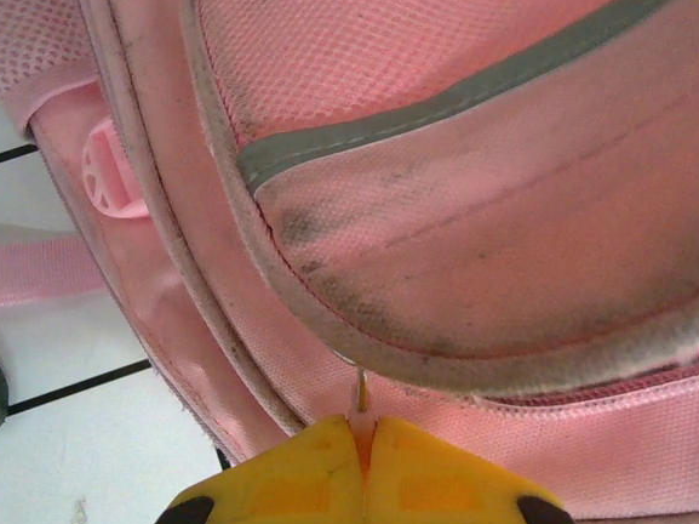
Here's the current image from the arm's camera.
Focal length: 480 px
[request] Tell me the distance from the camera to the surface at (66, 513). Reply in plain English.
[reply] 18.6 cm from the camera.
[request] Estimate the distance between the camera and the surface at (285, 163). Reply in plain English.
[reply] About 7.9 cm from the camera.
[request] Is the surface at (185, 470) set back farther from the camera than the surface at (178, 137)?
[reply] Yes
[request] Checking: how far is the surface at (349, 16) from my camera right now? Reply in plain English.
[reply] Close to 8.2 cm.
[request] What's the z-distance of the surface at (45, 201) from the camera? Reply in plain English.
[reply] 19.6 cm from the camera.
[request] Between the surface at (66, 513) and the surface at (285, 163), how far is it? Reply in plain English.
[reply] It comes to 18.7 cm.
